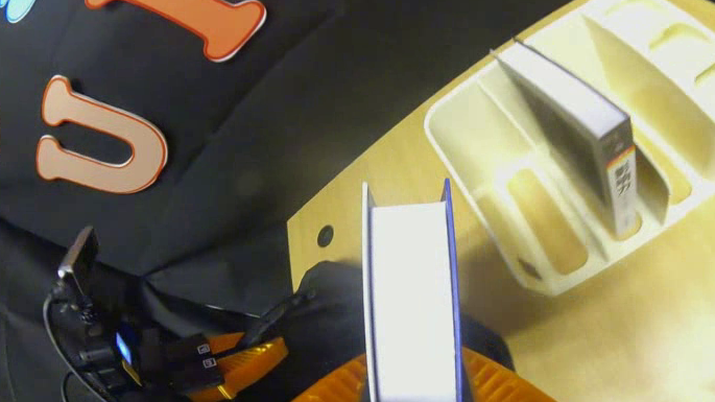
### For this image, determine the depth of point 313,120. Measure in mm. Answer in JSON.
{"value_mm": 600}

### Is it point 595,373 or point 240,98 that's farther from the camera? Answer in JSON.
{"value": "point 240,98"}

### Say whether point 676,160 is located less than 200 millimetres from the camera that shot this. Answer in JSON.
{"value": false}

